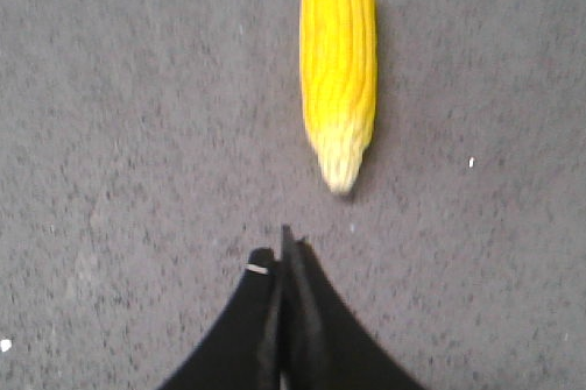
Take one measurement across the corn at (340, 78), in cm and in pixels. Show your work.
Real size ≈ 4.5 cm
Edges: (301, 78), (375, 78)
Size in the image = 375 − 301 = 74 px
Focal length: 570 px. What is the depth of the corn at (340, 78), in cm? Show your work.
Distance = focal length × real size / size in the image = 570 × 4.5 / 74 = 34.7 cm
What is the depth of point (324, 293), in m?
0.092
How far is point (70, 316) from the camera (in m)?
0.293
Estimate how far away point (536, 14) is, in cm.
43.2
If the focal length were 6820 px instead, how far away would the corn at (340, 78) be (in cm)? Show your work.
Distance = focal length × real size / size in the image = 6820 × 4.5 / 74 = 414.7 cm
